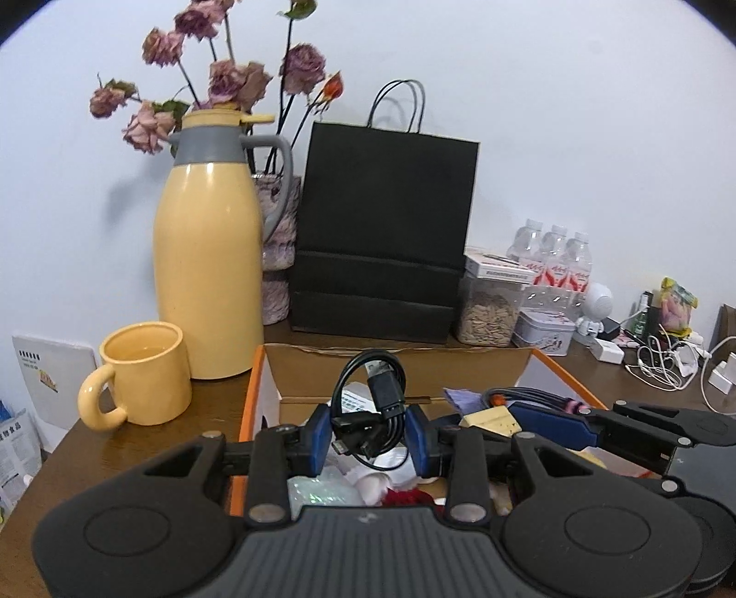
**Question:** If you rescaled a life-size picture of the yellow mug seen at (142,371) to the real size of the black paper bag seen at (381,235), would it get smaller?
**Answer:** no

**Question:** Would tapping the yellow mug seen at (142,371) from the right move it closer to the middle of the image?
**Answer:** no

